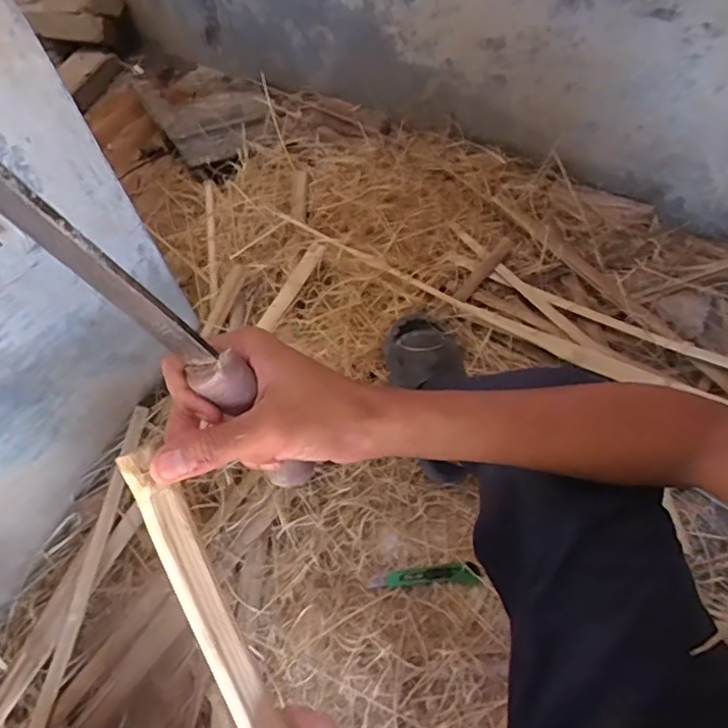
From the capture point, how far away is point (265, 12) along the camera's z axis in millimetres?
1281

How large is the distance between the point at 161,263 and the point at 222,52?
2.768 ft

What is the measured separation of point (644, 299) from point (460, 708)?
75.1 centimetres

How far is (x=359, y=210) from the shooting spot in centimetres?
114.4

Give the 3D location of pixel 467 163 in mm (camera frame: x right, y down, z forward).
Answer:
(219, -423, 1238)

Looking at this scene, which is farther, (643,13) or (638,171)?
(638,171)

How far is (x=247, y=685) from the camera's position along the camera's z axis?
1.058 ft

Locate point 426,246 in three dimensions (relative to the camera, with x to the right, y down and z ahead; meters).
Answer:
(0.121, -0.227, 1.130)

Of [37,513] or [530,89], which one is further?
[530,89]

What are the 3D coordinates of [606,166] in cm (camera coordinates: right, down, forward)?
(47.6, -38.8, 115.1)

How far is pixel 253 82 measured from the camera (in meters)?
1.502

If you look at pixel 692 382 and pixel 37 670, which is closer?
pixel 37 670

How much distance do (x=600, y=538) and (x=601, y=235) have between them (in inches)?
33.05

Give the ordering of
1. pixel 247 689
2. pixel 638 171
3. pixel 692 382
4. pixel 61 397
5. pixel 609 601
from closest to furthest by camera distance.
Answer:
pixel 247 689 → pixel 609 601 → pixel 61 397 → pixel 692 382 → pixel 638 171

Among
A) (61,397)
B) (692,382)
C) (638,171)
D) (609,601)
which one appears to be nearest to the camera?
(609,601)

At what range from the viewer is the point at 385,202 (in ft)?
3.925

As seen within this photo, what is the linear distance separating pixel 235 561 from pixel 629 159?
102.3 cm

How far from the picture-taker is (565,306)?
105.5 centimetres

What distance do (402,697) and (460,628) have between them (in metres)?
0.126

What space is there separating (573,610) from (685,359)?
655 millimetres

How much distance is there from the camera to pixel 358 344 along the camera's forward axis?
1000mm

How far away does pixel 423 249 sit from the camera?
1138 millimetres

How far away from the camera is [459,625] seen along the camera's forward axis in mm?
868
